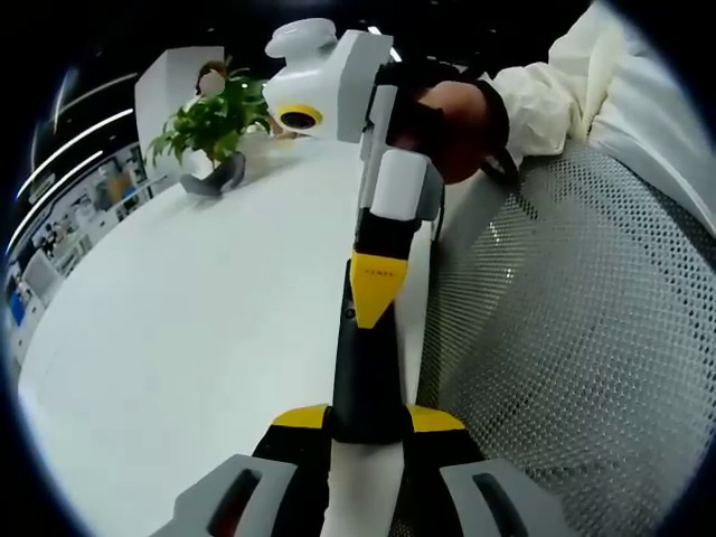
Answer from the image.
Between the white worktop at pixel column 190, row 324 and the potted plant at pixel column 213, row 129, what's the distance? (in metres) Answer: 0.503 m.
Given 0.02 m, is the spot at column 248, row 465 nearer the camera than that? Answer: No.
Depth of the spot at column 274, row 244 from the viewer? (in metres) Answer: 0.257 m.
